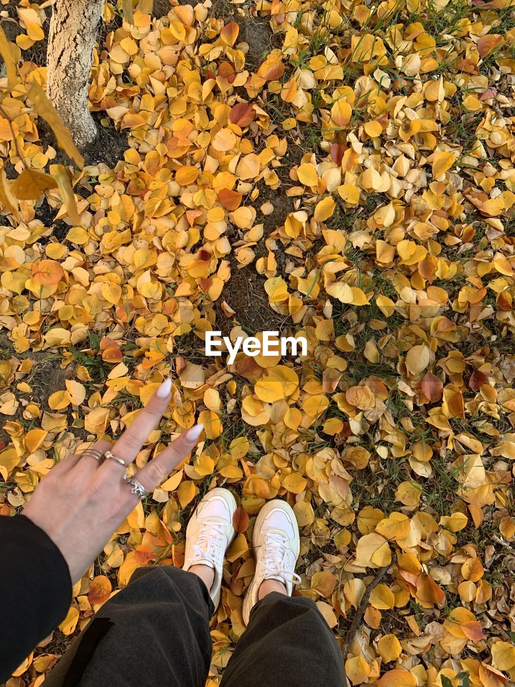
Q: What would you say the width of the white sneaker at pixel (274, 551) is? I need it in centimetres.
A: 8.8 cm
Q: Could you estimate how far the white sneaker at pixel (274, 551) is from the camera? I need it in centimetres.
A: 103.0 cm
